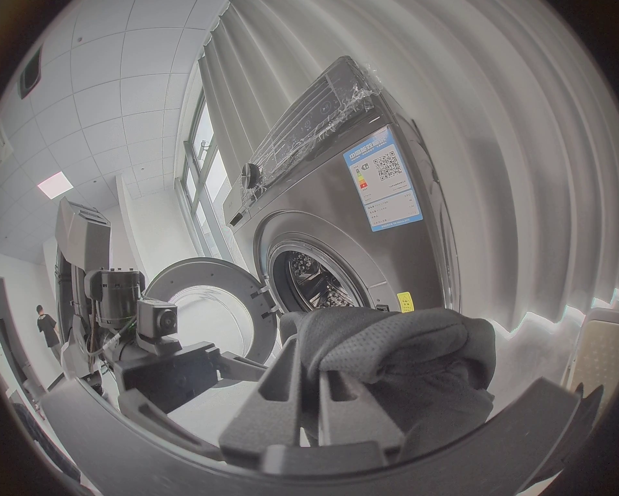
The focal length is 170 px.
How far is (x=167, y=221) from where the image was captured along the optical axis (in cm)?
292.7

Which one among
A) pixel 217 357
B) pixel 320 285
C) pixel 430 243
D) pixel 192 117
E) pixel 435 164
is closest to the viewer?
pixel 217 357

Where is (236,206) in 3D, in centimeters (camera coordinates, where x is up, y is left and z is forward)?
(12.0, 21.2, 45.8)

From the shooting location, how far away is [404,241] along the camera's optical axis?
0.625 ft

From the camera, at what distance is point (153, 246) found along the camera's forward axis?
8.503ft

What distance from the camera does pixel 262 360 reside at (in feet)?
1.677

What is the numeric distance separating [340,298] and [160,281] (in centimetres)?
62.4

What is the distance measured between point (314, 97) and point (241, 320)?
1.917 ft

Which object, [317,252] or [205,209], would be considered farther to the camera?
[205,209]

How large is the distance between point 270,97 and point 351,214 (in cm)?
95.6

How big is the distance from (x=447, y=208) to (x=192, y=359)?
0.658 metres

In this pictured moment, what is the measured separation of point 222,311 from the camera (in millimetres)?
470

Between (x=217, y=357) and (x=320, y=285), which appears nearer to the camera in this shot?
(x=217, y=357)

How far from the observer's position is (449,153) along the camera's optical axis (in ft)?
1.259

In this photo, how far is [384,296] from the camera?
24.5 centimetres

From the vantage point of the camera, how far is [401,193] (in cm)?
17.2

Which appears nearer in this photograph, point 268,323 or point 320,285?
point 268,323

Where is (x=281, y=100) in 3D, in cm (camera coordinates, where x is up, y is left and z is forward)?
(76.3, 14.4, 69.3)

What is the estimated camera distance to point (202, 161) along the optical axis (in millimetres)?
2087

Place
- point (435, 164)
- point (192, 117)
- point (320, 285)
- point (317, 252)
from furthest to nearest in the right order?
point (192, 117) → point (320, 285) → point (435, 164) → point (317, 252)

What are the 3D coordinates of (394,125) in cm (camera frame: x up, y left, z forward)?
(13.9, -9.7, 15.2)

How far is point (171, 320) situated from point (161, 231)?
3.995 metres

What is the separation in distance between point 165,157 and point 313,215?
3624 mm
